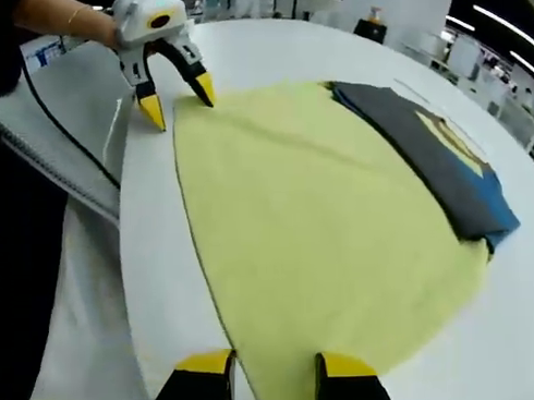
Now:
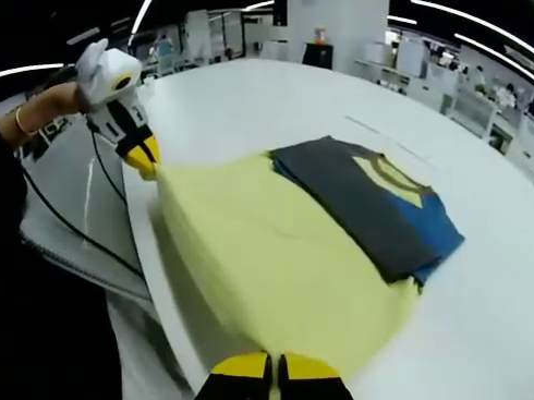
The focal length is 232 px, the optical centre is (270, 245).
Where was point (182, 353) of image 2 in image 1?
[138, 290]
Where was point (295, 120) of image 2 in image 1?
[342, 69]
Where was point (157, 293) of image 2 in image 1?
[132, 206]
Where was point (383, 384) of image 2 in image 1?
[417, 393]
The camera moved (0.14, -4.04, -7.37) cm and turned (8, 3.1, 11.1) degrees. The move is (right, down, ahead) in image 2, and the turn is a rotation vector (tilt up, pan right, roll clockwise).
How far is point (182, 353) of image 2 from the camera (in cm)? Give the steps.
Same point in image 1: (138, 290)
Lens distortion: too large to triangulate
Estimated depth ~ 19.3 cm
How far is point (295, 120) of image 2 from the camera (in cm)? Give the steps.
Same point in image 1: (342, 69)
Lens distortion: too large to triangulate
Estimated depth ~ 50.7 cm
